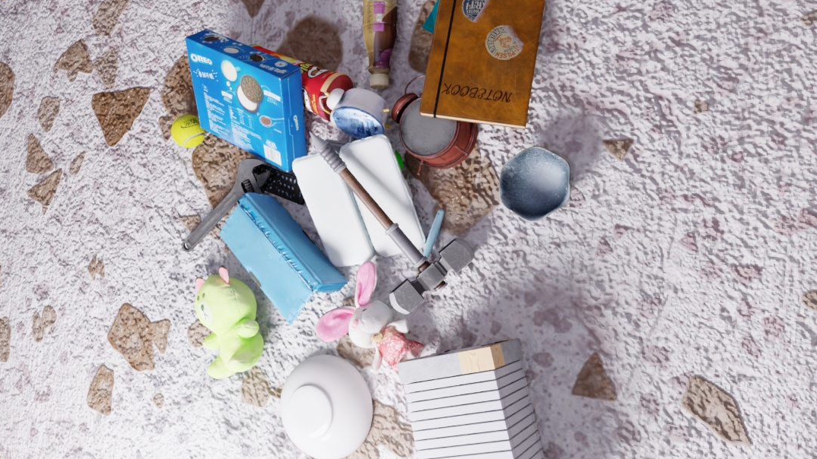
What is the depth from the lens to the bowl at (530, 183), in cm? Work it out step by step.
Edge pixels: (534, 146), (534, 220)
Physical size across the view ≈ 11.0 cm
Size in the image = 220 - 146 = 74 px
Focal length ≈ 700 px
Depth = focal length × physical size / size in the image = 700 × 11.0 / 74 = 104.1 cm
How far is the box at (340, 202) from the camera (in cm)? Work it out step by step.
Edge pixels: (311, 143), (358, 264)
Physical size across the view ≈ 21.6 cm
Size in the image = √((358 - 311)² + (264 - 143)²) = 130 px
Depth = focal length × physical size / size in the image = 700 × 21.6 / 130 = 116.3 cm
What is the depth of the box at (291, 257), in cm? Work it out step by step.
Edge pixels: (245, 193), (324, 292)
Physical size across the view ≈ 22.5 cm
Size in the image = √((324 - 245)² + (292 - 193)²) = 127 px
Depth = focal length × physical size / size in the image = 700 × 22.5 / 127 = 124.0 cm
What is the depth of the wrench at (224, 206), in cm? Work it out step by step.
Edge pixels: (255, 158), (189, 250)
Physical size across the view ≈ 21.7 cm
Size in the image = √((255 - 189)² + (250 - 158)²) = 113 px
Depth = focal length × physical size / size in the image = 700 × 21.7 / 113 = 134.4 cm
